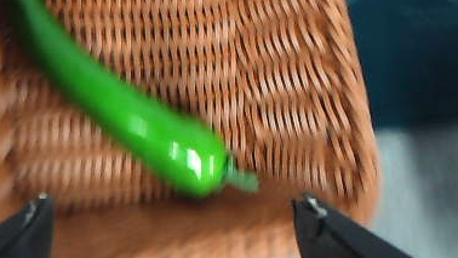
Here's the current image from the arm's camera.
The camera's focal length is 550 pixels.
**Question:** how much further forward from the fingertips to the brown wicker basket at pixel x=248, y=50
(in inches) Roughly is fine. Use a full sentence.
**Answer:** The forward distance from the fingertips along the gripper's axis to the brown wicker basket is 7 inches.

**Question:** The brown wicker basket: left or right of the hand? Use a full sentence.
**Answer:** Relative to the gripper, the brown wicker basket is on the right.

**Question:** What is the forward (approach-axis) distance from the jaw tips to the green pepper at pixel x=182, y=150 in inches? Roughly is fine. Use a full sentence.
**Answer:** Depth-wise, along the approach, the green pepper lies in front of the fingers by 5 inches.

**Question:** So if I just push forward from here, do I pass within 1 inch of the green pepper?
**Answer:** No

